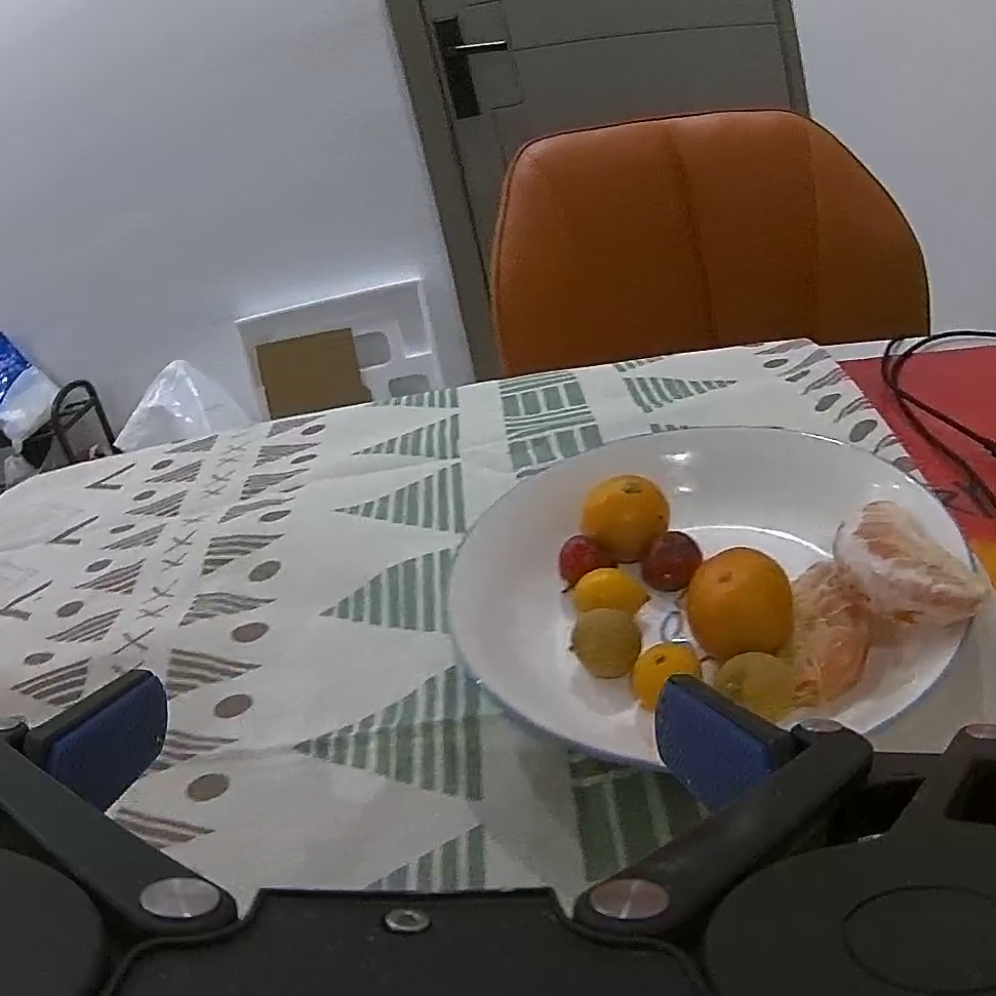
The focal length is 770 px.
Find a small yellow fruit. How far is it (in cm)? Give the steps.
Pixel: (603, 588)
Edge pixels: (572, 588), (648, 593)
Apparent size = sqrt((648 - 572)**2 + (593 - 588)**2) = 76 px
Real size ~ 3.0 cm
Distance from the camera = focal length * real size / apparent size = 770 * 3.0 / 76 = 30.4 cm
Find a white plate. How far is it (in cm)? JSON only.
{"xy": [774, 490], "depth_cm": 32.0}
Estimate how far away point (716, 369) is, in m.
0.491
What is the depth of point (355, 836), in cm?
24.3
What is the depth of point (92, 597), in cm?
41.9
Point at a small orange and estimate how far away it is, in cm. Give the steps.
Pixel: (627, 509)
Edge pixels: (598, 542), (654, 483)
Apparent size = sqrt((654 - 598)**2 + (542 - 483)**2) = 81 px
Real size ~ 3.5 cm
Distance from the camera = focal length * real size / apparent size = 770 * 3.5 / 81 = 33.3 cm
